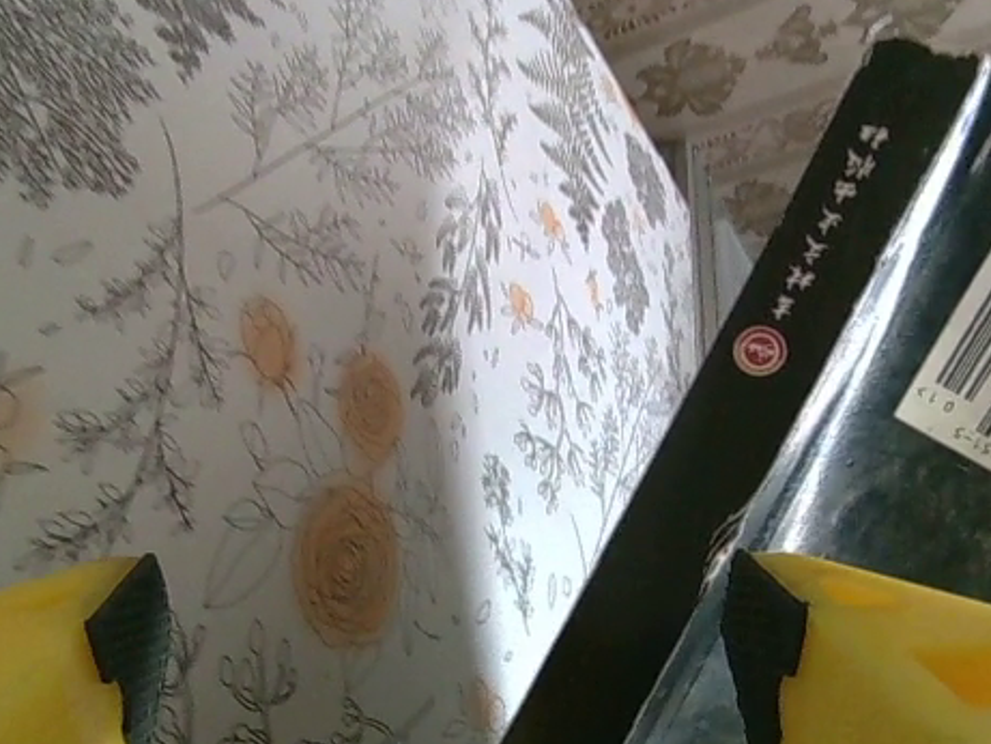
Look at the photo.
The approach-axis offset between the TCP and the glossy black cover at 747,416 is 0.9 centimetres.
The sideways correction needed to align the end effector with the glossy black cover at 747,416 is 3.4 centimetres to the right.
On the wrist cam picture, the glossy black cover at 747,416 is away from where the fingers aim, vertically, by 1.8 centimetres up.
